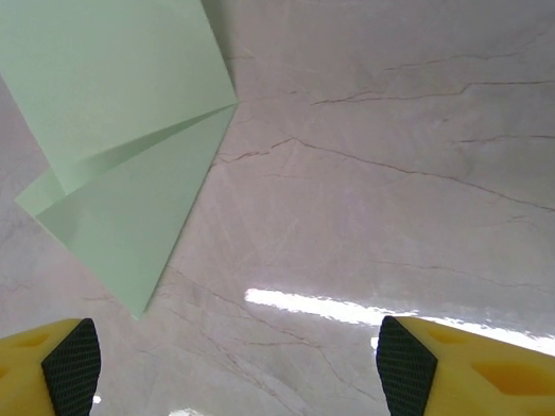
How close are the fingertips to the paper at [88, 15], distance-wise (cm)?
13.9 centimeters
